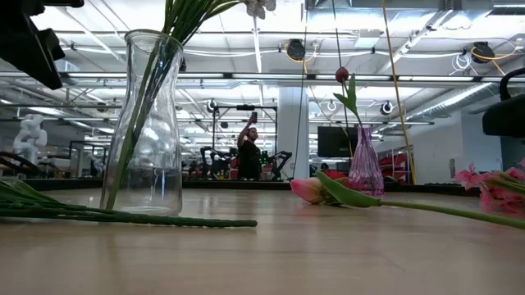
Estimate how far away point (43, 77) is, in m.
0.285
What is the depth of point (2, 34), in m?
0.243
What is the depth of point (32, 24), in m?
0.305
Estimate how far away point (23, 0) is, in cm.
24.8
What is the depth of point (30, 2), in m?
0.258
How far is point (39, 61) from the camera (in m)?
0.256
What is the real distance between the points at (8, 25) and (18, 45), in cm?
2.0
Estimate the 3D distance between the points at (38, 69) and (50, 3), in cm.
11.1
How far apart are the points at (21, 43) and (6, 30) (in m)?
0.015
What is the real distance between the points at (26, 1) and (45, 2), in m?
0.067
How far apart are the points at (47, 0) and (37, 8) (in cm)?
1.4
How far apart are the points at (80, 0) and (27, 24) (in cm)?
8.9
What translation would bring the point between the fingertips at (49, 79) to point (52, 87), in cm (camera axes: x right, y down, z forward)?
-0.7, 0.6, 1.2
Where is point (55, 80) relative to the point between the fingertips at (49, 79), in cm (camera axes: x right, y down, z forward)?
-0.5, -0.2, 1.4
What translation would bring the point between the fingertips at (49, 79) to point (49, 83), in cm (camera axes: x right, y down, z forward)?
-0.9, 0.1, 1.2
